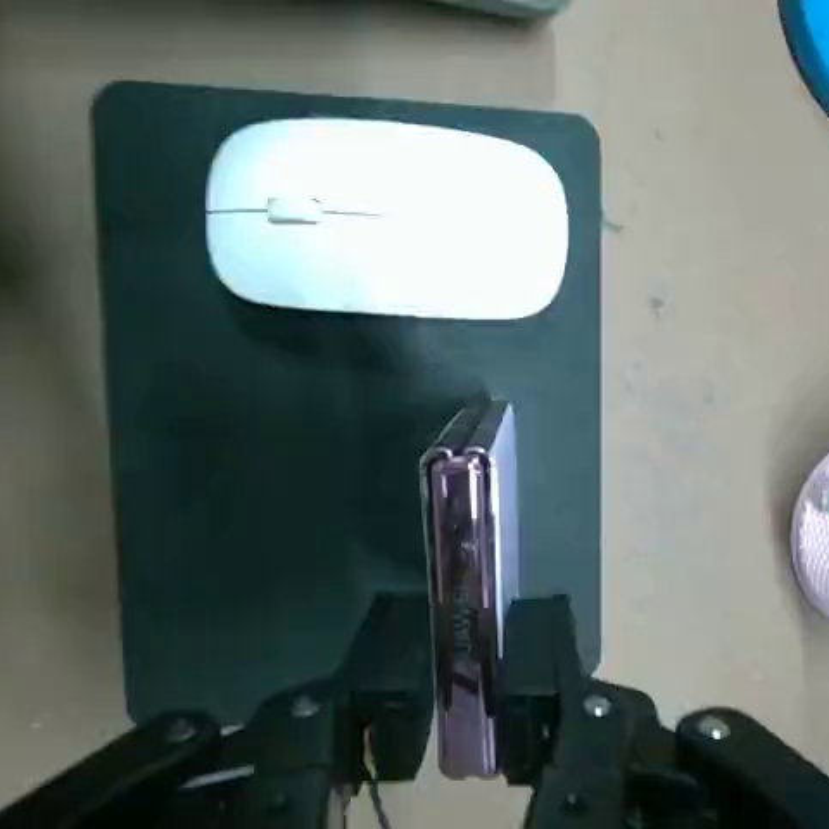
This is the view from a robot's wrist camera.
Q: Along whichever side is longest, how long is the white mouse?
A: 11.4 centimetres.
Q: Checking: how far is the slim lavender phone from my camera right now?
A: 12.0 centimetres.
Q: How far should the jaws open to grab the white mouse?
A: 5.8 centimetres.
Q: So how far away from us is the white mouse in this picture?
A: 20.4 centimetres.
